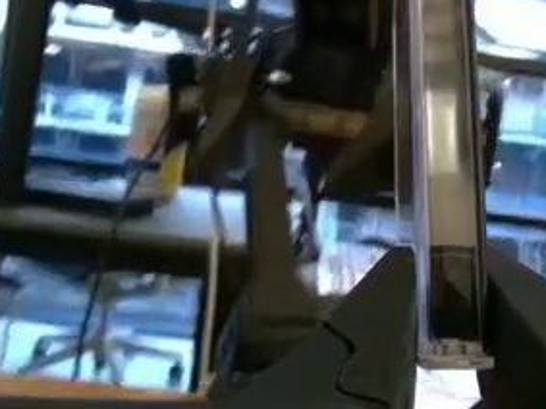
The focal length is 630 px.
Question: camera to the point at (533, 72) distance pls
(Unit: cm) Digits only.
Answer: 311.6

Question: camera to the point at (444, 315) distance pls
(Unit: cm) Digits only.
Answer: 8.7

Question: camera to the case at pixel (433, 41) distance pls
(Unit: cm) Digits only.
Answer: 9.6

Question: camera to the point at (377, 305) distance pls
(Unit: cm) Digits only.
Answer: 7.9

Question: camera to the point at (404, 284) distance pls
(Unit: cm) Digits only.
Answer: 8.6

